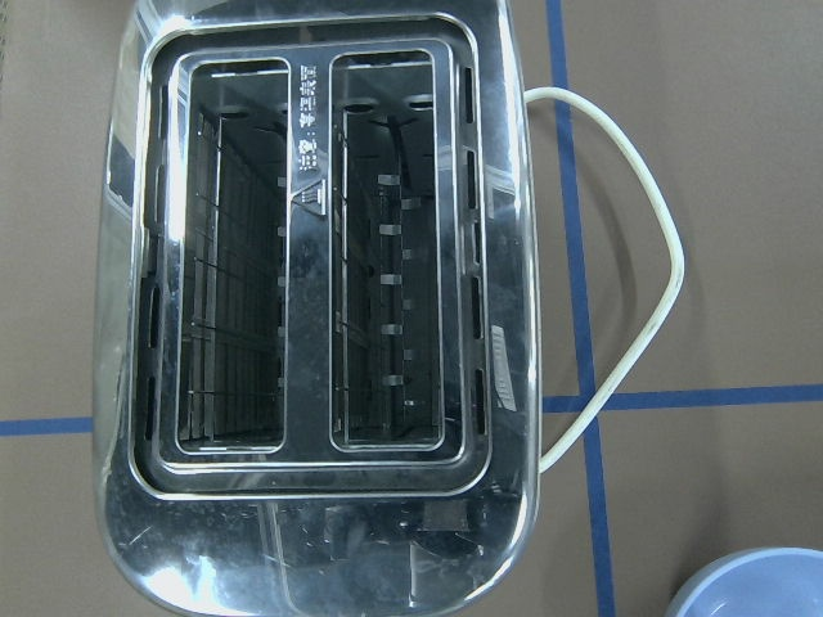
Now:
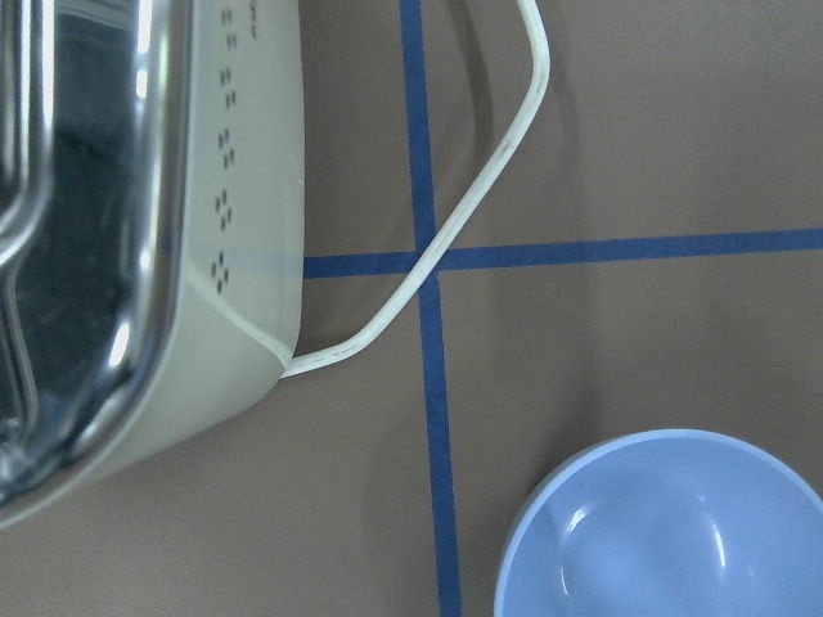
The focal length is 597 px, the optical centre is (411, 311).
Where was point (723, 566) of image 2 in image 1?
out of view
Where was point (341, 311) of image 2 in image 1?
hidden
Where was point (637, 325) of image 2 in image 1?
[756, 456]
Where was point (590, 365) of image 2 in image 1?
[719, 487]
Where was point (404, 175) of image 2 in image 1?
[570, 338]
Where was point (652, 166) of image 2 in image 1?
[764, 331]
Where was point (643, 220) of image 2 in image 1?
[758, 373]
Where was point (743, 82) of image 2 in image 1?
out of view
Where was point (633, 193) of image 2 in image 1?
[749, 352]
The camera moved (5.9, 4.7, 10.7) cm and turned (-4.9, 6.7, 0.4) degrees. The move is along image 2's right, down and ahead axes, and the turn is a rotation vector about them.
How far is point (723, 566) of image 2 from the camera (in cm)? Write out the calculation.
Same point in image 1: out of view, so can't triangulate
Estimated depth: about 26.8 cm
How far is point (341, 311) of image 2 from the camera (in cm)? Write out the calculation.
Same point in image 1: hidden, so can't triangulate
Estimated depth: about 27.5 cm
